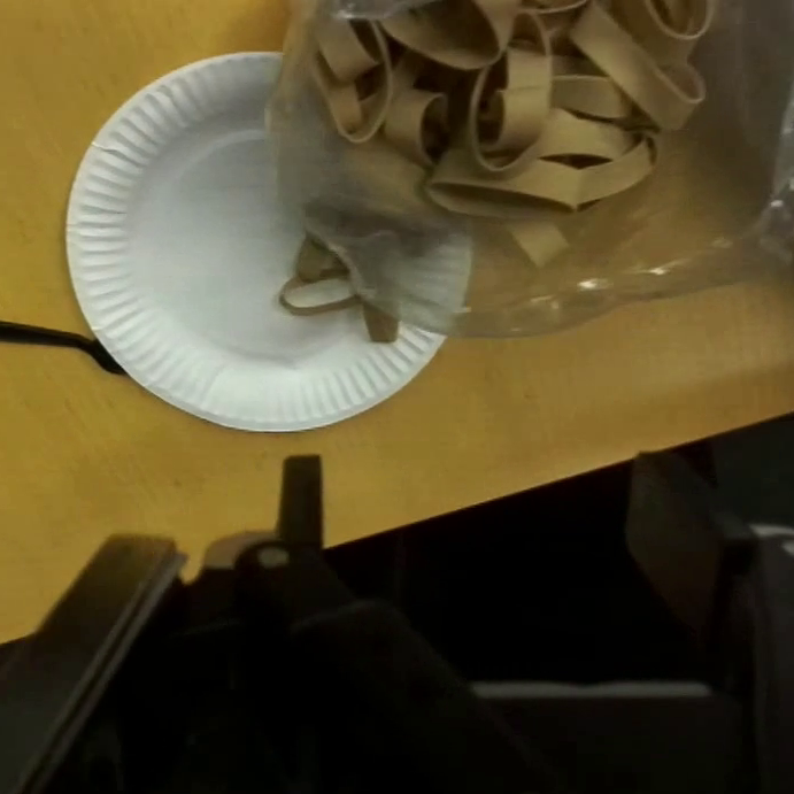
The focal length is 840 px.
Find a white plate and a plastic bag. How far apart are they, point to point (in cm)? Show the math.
White plate: at (182, 231), depth ~ 48.2 cm
Plastic bag: at (549, 151), depth ~ 28.4 cm
Offset across the image ~ 16.1 cm
Depth offset = 48.2 - 28.4 = 19.8 cm
Distance = sqrt(offset across the image**2 + depth offset**2) = sqrt(16.1**2 + 19.8**2) = 25.5 cm
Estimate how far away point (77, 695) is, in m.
0.091
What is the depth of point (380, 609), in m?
0.102
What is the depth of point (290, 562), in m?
0.120
